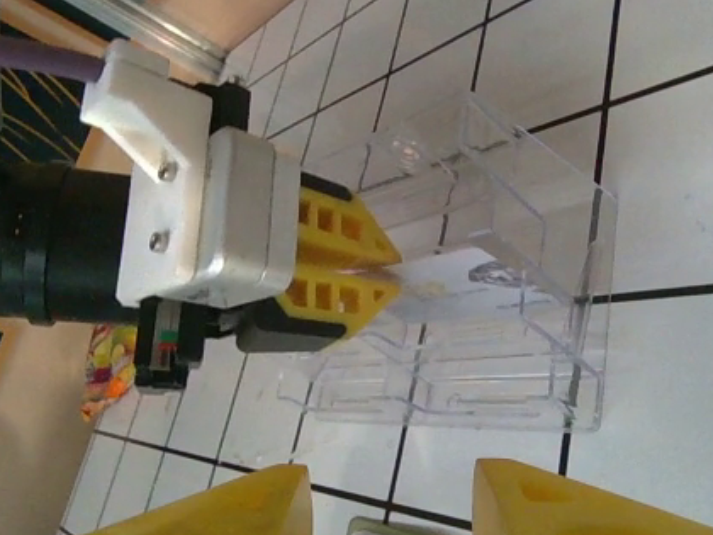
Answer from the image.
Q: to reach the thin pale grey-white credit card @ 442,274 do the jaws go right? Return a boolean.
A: True
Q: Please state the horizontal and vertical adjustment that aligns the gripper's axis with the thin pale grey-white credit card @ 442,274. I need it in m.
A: right: 0.025 / down: 0.059
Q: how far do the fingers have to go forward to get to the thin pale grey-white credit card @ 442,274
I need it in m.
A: 0.172
